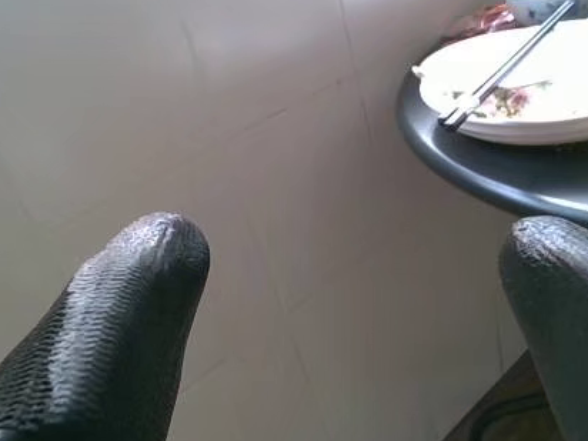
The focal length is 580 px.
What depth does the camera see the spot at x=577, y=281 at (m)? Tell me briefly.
The spot at x=577, y=281 sits about 0.079 meters away.

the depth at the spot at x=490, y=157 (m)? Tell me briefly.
Roughly 0.424 meters.

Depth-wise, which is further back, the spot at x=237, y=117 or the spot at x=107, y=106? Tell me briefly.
The spot at x=237, y=117, it's more distant.

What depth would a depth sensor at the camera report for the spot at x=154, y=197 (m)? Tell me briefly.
Around 0.526 meters.

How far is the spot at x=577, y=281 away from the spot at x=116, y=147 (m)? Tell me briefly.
roughly 0.459 meters

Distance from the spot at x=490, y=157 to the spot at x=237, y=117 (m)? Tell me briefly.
Roughly 0.245 meters.

